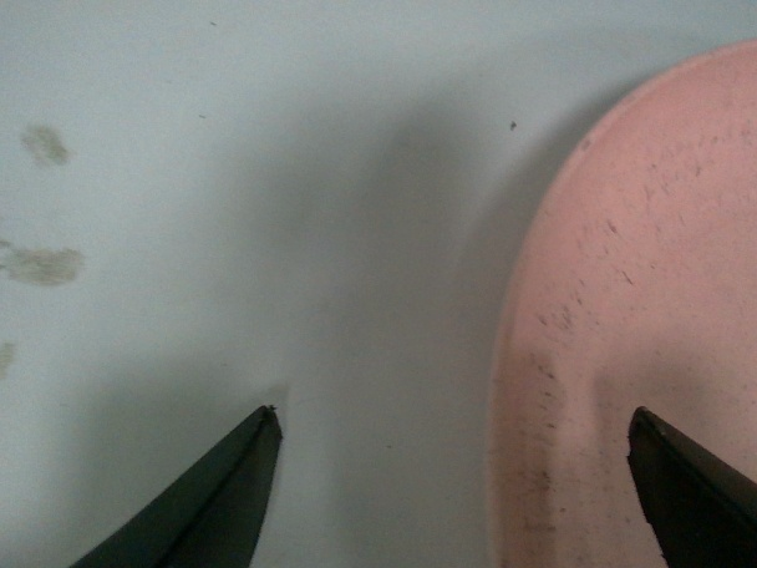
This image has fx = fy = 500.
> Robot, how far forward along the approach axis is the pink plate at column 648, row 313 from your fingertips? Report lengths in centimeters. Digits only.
3.2
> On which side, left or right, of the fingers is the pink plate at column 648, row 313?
right
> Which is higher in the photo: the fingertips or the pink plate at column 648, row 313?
the pink plate at column 648, row 313
